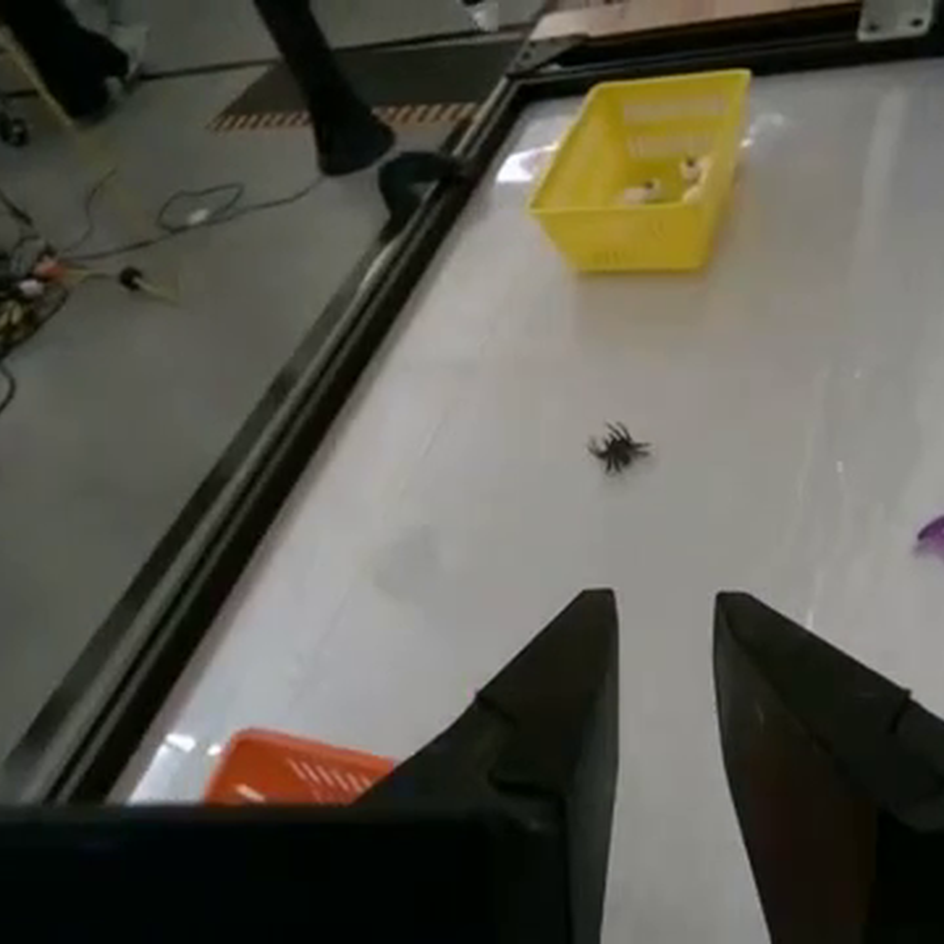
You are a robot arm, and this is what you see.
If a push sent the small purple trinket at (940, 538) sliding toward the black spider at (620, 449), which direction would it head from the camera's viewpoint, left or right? Left.
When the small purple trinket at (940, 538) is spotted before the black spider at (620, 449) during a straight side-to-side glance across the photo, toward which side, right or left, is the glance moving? Left.
